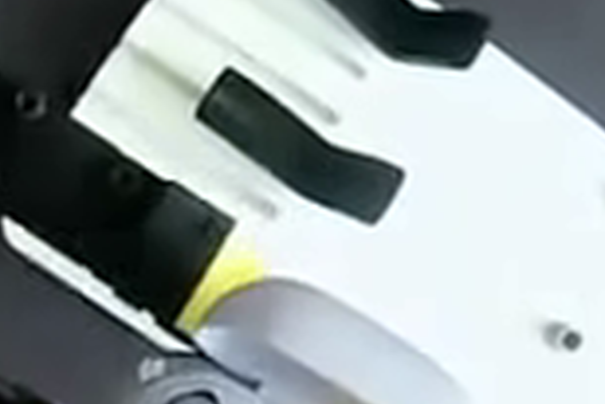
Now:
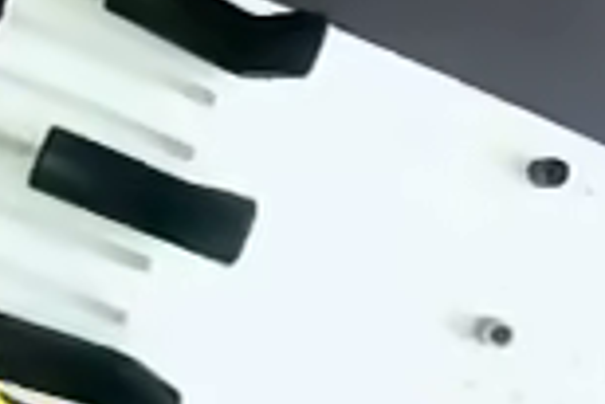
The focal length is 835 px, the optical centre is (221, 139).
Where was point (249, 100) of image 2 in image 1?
[399, 81]
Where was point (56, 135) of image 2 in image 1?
[230, 76]
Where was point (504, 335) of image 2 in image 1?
[574, 341]
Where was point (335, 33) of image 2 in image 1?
[488, 38]
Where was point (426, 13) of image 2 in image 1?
[556, 40]
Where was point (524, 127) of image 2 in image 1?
out of view
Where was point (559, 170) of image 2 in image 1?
out of view
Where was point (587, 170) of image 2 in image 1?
out of view
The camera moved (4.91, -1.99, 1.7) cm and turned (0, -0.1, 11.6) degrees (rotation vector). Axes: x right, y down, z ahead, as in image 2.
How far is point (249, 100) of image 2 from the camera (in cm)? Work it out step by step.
Same point in image 1: (399, 81)
Lens distortion: small
Corrected for the turn = (399, 81) rotated by (0, 0.1, -11.6) degrees = (385, 46)
Shift in x = 385 - 249 = 136 px
Pixels from centre = 385 - 221 = 164 px
Depth = (focal length * move right - pixels from centre * move ahead) / shift = (835 * 4.91 - 164 * 1.7) / 136 = (4099.85 - 278.8) / 136 = 3821.05 / 136 = 28.1 cm
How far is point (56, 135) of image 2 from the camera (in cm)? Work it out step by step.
Same point in image 1: (230, 76)
Lens distortion: small
Corrected for the turn = (230, 76) rotated by (0, 0.1, -11.6) degrees = (219, 75)
Shift in x = 219 - 56 = 163 px
Pixels from centre = 219 - 221 = -2 px
Depth = (focal length * move right - pixels from centre * move ahead) / shift = (835 * 4.91 - (-2) * 1.7) / 163 = (4099.85 - (-3.4)) / 163 = 4103.25 / 163 = 25.2 cm
